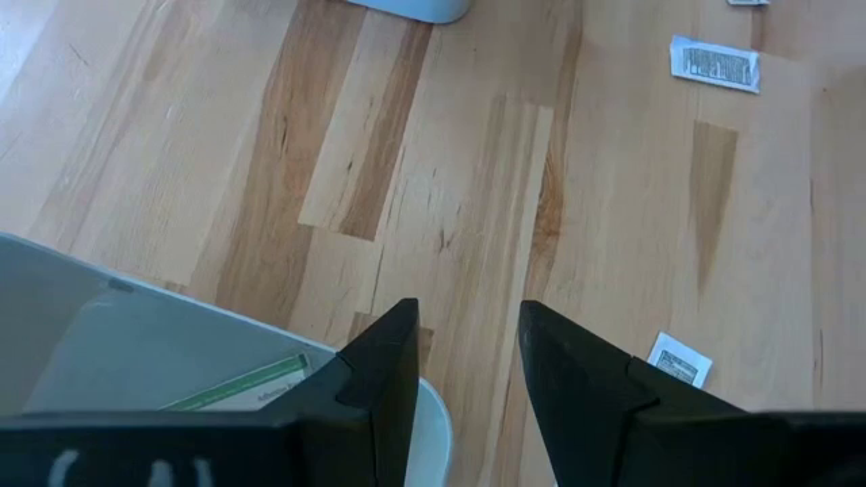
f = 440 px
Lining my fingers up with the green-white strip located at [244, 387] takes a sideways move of 10.7 cm left.
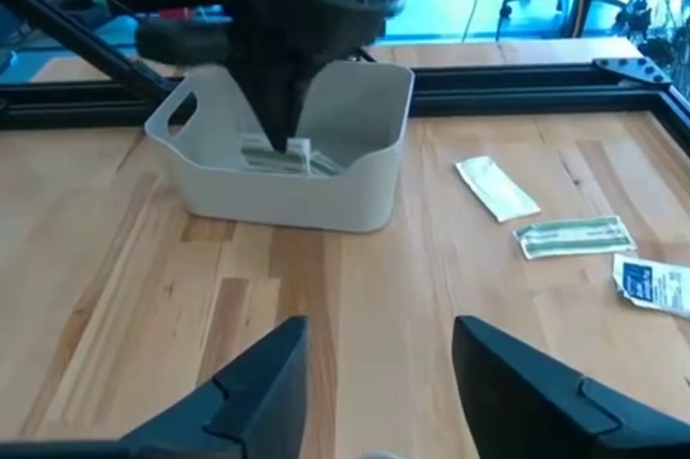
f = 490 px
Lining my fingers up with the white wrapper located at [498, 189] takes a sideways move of 12.5 cm right.
